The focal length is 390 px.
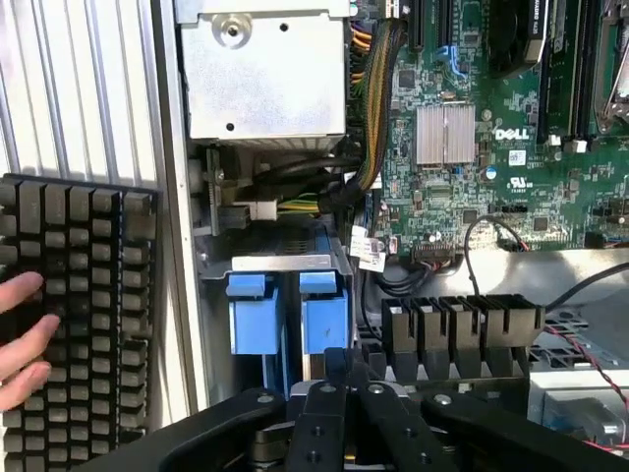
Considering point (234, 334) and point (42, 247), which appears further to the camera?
point (42, 247)

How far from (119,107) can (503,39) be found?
29.5 centimetres

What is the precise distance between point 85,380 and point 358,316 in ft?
0.784

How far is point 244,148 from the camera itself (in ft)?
0.662

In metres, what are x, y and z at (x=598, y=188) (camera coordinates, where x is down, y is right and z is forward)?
(-0.042, 0.229, 0.308)

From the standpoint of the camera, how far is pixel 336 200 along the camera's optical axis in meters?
0.239

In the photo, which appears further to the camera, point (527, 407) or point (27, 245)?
point (27, 245)

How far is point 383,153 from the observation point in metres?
0.234

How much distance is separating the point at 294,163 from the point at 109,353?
0.761 feet

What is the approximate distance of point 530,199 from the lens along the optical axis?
0.310 metres

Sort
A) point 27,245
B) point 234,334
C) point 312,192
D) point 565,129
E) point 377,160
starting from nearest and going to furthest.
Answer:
point 234,334, point 377,160, point 312,192, point 565,129, point 27,245

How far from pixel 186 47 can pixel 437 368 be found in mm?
226

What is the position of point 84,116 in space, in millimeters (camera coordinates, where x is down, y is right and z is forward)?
(-103, -191, 319)

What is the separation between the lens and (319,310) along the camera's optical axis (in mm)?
180

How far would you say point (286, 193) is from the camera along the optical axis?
23.9 cm

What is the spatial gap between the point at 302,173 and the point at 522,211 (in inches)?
7.31

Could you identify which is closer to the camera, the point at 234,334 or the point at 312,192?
the point at 234,334

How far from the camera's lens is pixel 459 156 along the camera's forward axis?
294mm

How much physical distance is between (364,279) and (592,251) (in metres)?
0.197

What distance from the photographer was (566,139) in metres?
0.285

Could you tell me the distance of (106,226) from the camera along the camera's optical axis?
297 mm

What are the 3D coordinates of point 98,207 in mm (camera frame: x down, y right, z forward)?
(-25, -165, 295)

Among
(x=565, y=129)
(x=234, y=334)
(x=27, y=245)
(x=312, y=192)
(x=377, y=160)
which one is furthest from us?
(x=27, y=245)
